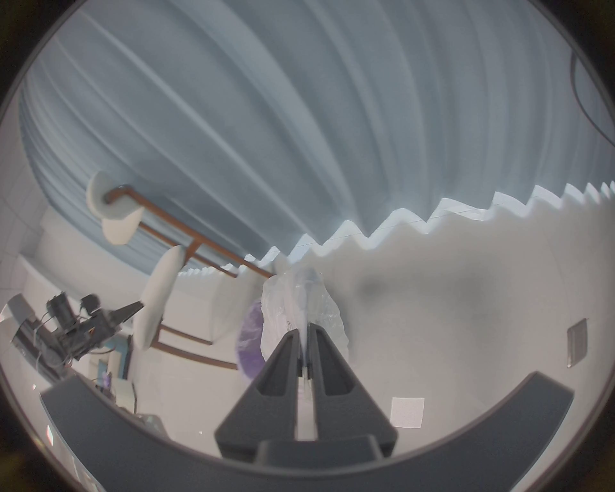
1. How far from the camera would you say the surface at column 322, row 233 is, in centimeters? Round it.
approx. 65 centimeters
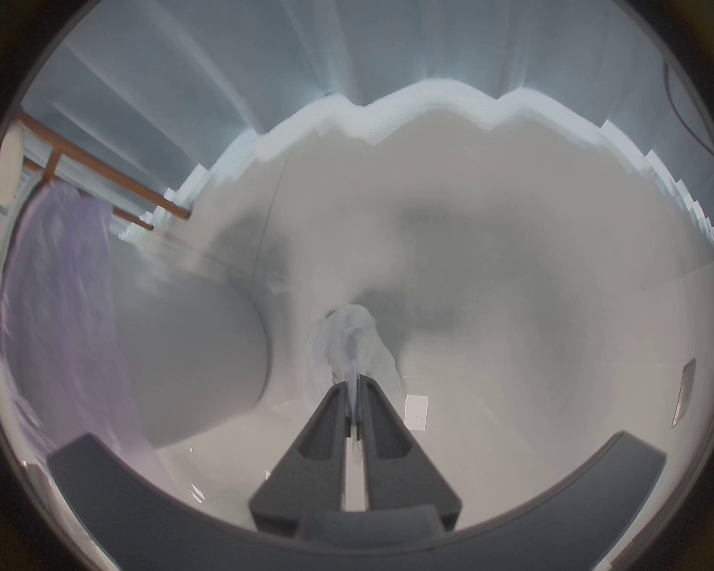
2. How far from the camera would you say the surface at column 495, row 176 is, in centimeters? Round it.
approx. 19 centimeters
